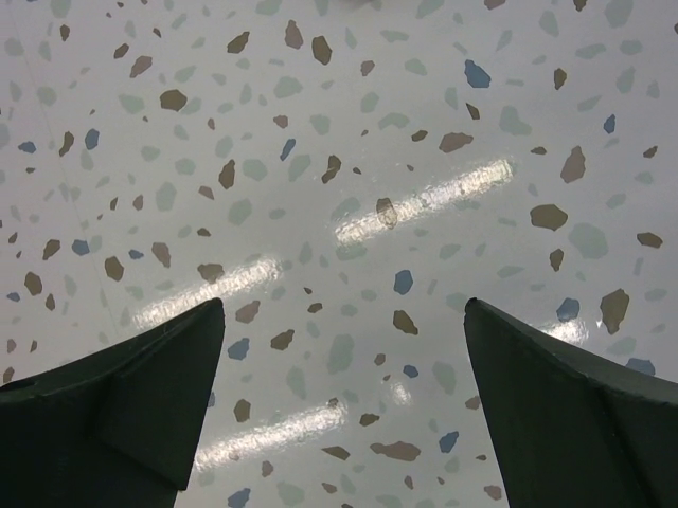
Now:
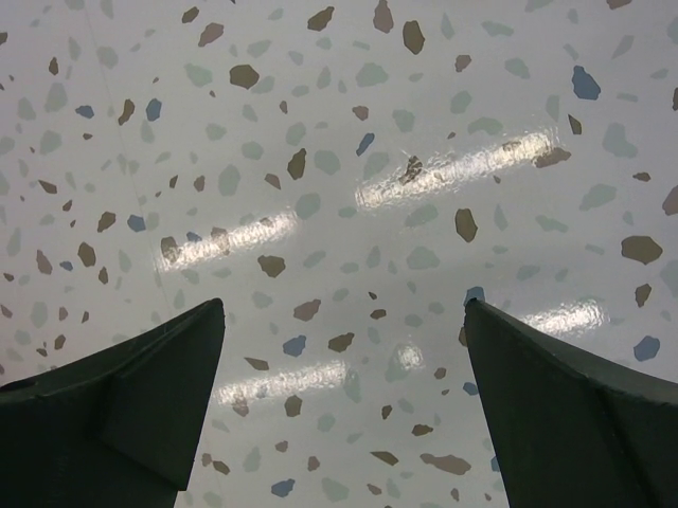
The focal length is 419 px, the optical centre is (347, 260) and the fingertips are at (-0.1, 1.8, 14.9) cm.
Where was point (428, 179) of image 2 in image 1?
[348, 174]
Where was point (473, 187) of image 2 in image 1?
[389, 177]
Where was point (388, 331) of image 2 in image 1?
[326, 324]
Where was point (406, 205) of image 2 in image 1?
[330, 201]
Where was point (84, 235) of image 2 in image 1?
[30, 265]
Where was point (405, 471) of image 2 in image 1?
[357, 464]
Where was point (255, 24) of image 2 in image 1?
[180, 53]
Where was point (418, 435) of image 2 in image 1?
[366, 425]
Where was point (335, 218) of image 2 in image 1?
[266, 220]
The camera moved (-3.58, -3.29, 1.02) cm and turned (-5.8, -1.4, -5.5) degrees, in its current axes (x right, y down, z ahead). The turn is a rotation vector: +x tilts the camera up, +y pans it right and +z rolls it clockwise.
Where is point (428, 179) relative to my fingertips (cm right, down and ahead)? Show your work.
Match in image 1: (348, 174)
Lens distortion: small
Corrected for the turn = (348, 174) rotated by (5.8, 1.4, 5.5) degrees = (369, 130)
Shift in x = 369 - 428 = -59 px
Pixels from centre = 369 - 347 = 22 px
Depth = (focal length * move right - pixels from centre * move ahead) / shift = (419 * (-3.58) - 22 * 1.02) / (-59) = (-1500.02 - 22.44) / (-59) = -1522.46 / (-59) = 25.8 cm
Right of the camera = (x - centre x) * depth / focal length = (428 - 347) * 25.8 / 419 = 5.0 cm
Down from the camera = (y - centre y) * depth / focal length = (179 - 260) * 25.8 / 419 = -5.0 cm
From the fingertips = (right, down, depth) - fingertips = (5.0, -5.0, 25.8) - (-0.1, 1.8, 14.9) = (5.1, -6.8, 10.9) cm
Would the fingertips close on that exact spot? no
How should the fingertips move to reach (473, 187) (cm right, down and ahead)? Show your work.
Match in image 1: (389, 177)
Lens distortion: small
Corrected for the turn = (389, 177) rotated by (5.8, 1.4, 5.5) degrees = (411, 137)
Shift in x = 411 - 473 = -62 px
Pixels from centre = 411 - 347 = 64 px
Depth = (focal length * move right - pixels from centre * move ahead) / shift = (419 * (-3.58) - 64 * 1.02) / (-62) = (-1500.02 - 65.28) / (-62) = -1565.3 / (-62) = 25.2 cm
Right of the camera = (x - centre x) * depth / focal length = (473 - 347) * 25.2 / 419 = 7.6 cm
Down from the camera = (y - centre y) * depth / focal length = (187 - 260) * 25.2 / 419 = -4.4 cm
From the fingertips = (right, down, depth) - fingertips = (7.6, -4.4, 25.2) - (-0.1, 1.8, 14.9) = (7.7, -6.2, 10.3) cm
Would the fingertips close on that exact spot? no
